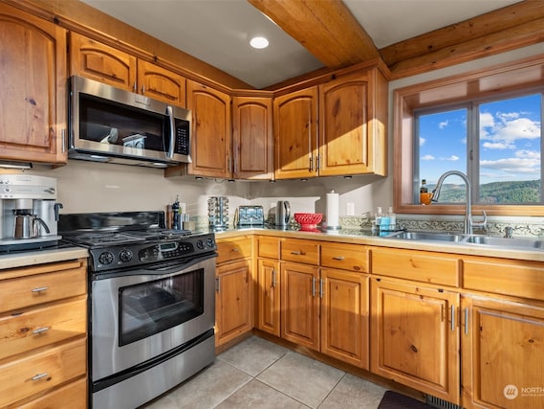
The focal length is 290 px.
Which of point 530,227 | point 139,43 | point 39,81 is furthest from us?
point 139,43

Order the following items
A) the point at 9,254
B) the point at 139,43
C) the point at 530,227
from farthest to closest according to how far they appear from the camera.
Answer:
the point at 139,43 > the point at 530,227 > the point at 9,254

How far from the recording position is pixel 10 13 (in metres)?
1.46

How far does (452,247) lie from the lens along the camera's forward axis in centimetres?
157

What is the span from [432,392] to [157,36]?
125 inches

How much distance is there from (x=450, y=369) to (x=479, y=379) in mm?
129

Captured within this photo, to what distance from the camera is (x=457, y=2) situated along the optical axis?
6.30ft

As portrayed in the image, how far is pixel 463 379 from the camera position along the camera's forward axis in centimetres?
157

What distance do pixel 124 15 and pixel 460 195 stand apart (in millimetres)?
2927

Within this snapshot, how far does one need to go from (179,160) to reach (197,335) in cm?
128

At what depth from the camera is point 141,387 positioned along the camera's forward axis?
1616mm

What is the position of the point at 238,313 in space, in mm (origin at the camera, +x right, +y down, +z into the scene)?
(-278, 903, 2360)

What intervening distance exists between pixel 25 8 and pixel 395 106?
253 centimetres

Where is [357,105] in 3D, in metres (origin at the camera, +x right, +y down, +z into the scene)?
(0.68, -0.78, 2.28)

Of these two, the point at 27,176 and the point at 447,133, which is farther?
the point at 447,133

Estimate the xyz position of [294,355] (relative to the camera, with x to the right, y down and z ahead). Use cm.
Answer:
(18, 121, 228)

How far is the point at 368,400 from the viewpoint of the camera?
1769 millimetres

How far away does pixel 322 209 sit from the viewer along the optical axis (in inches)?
111

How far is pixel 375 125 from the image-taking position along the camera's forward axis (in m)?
2.22

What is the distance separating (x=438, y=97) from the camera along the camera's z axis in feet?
7.67

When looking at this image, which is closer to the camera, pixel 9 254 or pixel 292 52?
pixel 9 254

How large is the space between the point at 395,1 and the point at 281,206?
183 centimetres
